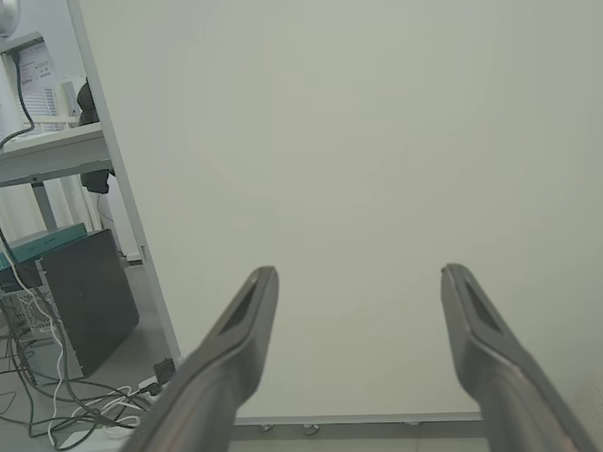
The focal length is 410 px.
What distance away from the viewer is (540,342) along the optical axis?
67.3 cm

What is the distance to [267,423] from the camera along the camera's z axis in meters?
0.889

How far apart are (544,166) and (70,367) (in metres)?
1.497

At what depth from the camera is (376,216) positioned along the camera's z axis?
69.4 cm

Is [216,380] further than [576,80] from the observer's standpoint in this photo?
No

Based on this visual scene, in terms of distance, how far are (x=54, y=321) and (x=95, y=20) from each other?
0.998 m

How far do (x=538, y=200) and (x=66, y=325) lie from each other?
1.414 m

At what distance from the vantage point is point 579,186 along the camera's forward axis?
587 mm

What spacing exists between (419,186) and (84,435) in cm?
100.2

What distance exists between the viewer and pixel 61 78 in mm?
1287

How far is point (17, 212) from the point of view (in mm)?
2248

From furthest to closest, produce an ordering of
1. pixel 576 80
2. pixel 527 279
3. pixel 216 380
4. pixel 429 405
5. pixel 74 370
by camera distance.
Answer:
pixel 74 370, pixel 429 405, pixel 527 279, pixel 576 80, pixel 216 380

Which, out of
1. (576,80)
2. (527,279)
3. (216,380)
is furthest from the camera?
(527,279)

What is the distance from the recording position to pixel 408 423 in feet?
2.805

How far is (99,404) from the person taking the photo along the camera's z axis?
4.047 feet

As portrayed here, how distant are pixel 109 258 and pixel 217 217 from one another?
116.9 centimetres

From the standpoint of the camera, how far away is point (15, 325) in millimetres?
1408

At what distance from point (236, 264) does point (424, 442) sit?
50.9 cm

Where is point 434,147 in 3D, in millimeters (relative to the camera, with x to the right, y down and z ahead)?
(214, -126, 633)

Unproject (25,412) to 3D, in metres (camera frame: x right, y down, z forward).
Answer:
(-0.798, 0.543, 1.288)

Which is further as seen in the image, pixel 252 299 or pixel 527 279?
pixel 527 279

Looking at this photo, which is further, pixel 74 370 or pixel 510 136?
pixel 74 370

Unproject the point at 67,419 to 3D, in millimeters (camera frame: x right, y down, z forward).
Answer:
(-621, 519, 1182)
